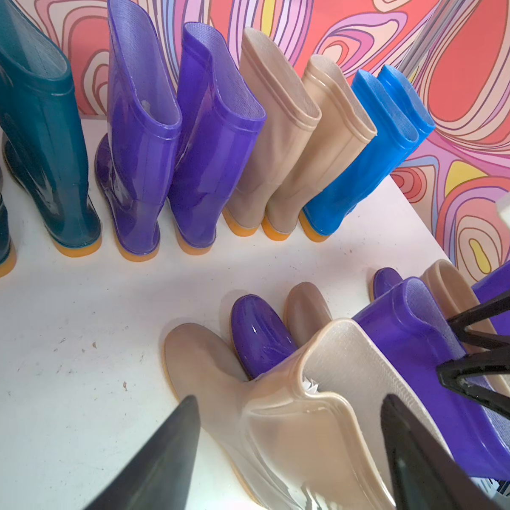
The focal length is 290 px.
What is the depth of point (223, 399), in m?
0.318
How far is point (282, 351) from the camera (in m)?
0.391
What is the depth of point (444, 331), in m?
0.237
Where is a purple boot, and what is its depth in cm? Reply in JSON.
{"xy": [225, 115], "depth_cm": 27.5}
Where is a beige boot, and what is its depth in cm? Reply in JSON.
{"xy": [346, 130], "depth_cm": 38.6}
